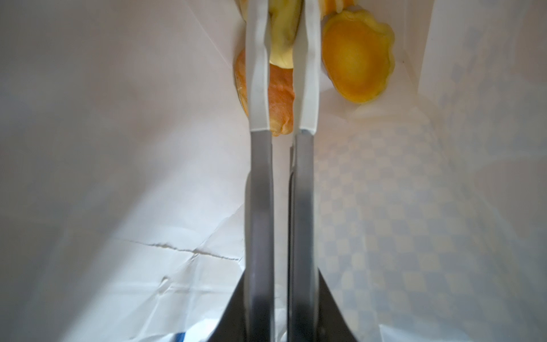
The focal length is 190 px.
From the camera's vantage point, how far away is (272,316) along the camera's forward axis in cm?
6.6

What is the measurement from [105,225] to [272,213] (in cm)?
17.0

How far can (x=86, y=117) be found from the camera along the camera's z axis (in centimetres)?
13.8

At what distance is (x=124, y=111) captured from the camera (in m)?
0.153

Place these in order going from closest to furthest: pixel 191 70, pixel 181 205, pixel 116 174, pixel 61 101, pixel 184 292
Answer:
pixel 61 101 < pixel 116 174 < pixel 191 70 < pixel 181 205 < pixel 184 292

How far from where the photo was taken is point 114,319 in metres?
0.181

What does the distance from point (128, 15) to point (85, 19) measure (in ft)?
0.086

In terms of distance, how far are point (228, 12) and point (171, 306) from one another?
30.8 centimetres

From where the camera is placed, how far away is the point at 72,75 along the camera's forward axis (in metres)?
0.128

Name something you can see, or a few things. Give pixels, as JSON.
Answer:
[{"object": "round bun", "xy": [280, 99]}]

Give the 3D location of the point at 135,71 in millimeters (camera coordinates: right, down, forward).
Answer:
(-113, -72, 153)

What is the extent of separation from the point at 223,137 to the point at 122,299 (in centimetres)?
17.8

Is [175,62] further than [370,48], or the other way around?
[370,48]

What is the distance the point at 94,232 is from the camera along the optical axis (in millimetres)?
155

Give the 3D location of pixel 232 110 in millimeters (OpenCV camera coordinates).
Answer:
(-53, -64, 226)

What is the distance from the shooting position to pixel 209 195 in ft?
0.751

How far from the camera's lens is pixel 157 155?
7.00 inches

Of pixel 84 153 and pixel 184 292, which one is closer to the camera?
pixel 84 153
